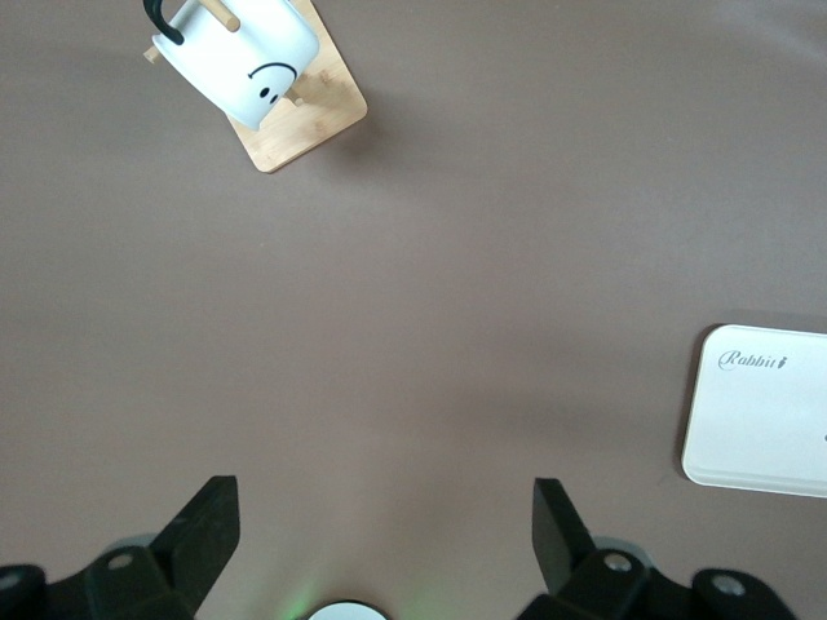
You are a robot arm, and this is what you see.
gripper stays still: does the white cup @ (246, 67) need to go right to line up with it?
Options: No | Yes
Answer: Yes
Work out the camera-relative left/right, up/down and forward/back move that takes the black handle @ (157, 20) to the spot where the white cup @ (246, 67) is.
Options: 48 mm to the right, then 17 mm down, then 30 mm forward | 48 mm to the left, then 17 mm down, then 30 mm forward
Answer: 48 mm to the right, then 17 mm down, then 30 mm forward
